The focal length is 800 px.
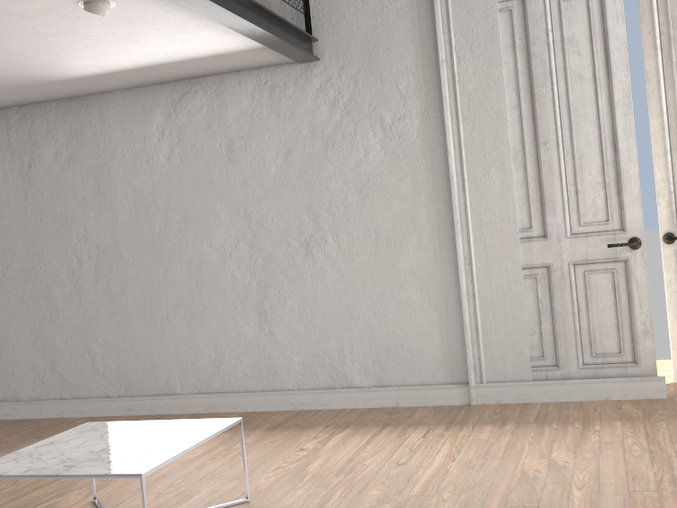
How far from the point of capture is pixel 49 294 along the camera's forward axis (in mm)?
6396

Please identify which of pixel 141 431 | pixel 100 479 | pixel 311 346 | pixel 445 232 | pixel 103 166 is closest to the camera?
pixel 141 431

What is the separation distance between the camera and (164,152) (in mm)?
6014

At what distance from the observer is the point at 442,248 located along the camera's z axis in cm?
538

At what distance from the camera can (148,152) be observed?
19.9 ft

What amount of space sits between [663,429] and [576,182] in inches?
65.3

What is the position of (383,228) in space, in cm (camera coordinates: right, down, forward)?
(32, -18, 550)

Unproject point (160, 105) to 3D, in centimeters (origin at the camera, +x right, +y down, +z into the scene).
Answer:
(-132, -111, 601)

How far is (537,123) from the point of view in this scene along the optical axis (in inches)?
203

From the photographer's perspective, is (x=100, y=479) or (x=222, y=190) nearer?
(x=100, y=479)

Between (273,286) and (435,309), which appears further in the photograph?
(273,286)

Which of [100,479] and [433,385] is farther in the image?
[433,385]

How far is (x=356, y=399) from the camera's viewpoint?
5.60m

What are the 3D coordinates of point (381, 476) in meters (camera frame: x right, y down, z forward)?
(0.21, 1.10, 3.96)

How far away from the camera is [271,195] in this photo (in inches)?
227

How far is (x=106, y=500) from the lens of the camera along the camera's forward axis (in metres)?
4.07

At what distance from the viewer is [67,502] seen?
4.11m

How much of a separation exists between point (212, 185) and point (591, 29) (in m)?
2.85

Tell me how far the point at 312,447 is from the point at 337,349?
1.09 meters

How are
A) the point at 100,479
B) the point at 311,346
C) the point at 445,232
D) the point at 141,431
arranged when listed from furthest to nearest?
1. the point at 311,346
2. the point at 445,232
3. the point at 100,479
4. the point at 141,431

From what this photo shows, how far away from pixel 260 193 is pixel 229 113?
2.08 ft

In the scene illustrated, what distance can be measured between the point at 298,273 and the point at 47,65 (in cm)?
214

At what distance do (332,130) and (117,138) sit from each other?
1.73 m
